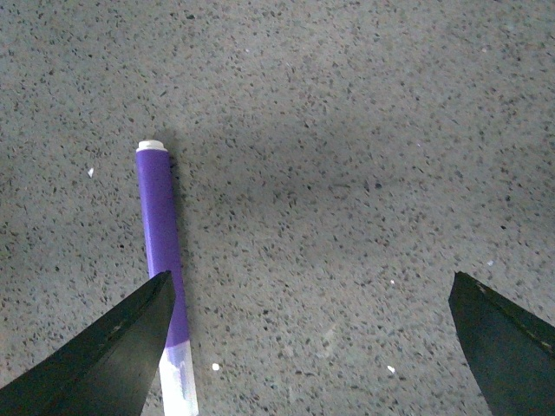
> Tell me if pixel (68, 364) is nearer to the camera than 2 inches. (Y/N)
N.
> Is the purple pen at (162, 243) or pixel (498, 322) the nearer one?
Pixel (498, 322).
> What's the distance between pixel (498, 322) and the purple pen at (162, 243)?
Around 5.2 inches.
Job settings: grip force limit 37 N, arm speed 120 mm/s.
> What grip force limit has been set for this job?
The grip force limit is set to 37 N.
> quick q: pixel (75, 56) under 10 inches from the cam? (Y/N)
Y.
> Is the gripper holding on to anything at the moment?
No, it doesn't appear to be holding anything.
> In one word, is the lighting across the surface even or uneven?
Uneven
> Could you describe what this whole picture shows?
A slim purple stick with white ends, resembling a pen or marker, lies on a grey speckled surface on the left side of the view. Two dark gripper fingers reach in from the lower left and lower right, and the rest of the surface is bare.
